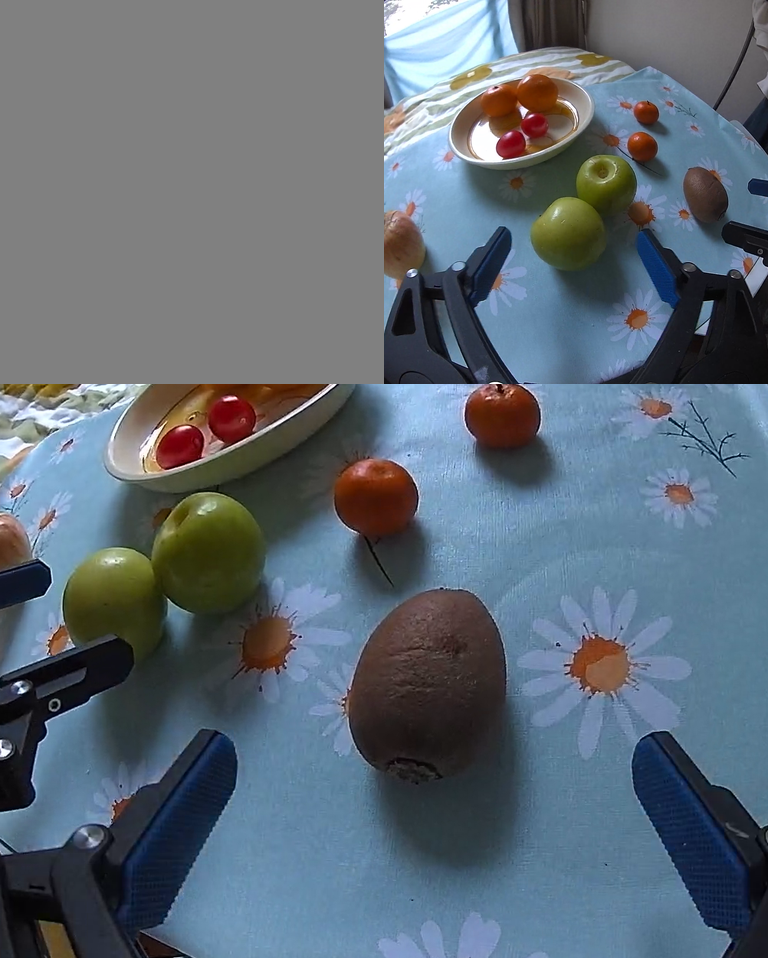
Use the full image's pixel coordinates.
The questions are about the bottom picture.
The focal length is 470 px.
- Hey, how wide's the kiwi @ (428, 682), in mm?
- 47 millimetres.
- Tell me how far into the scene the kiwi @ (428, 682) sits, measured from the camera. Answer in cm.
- 13.2 centimetres.
